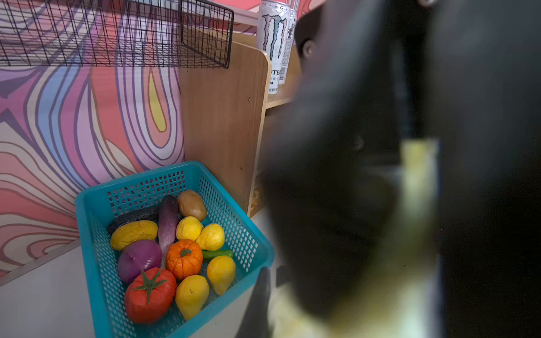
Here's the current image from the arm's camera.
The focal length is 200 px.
Query: Depth reading at the tomato at (150,295), in centimetres? Just the number.
Result: 33.7
Query: How far away does the eggplant at (167,219) sit from the point where this was shot, in centimetres? Just the number.
Result: 47.6
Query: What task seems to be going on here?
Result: Sorting or picking up produce
Query: How far is it from the potato at (192,204) over to the spot at (101,173), in centimetres? Just the number.
Result: 20.6
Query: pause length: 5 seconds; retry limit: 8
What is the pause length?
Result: The pause length is 5 seconds.
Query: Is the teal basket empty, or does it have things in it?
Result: It has things in it
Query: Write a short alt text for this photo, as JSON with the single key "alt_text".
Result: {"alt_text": "A teal basket of fruit and vegetables beside a wooden shelf and a wall with a colorful swirly pattern"}
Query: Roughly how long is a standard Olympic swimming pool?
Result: 50 meters
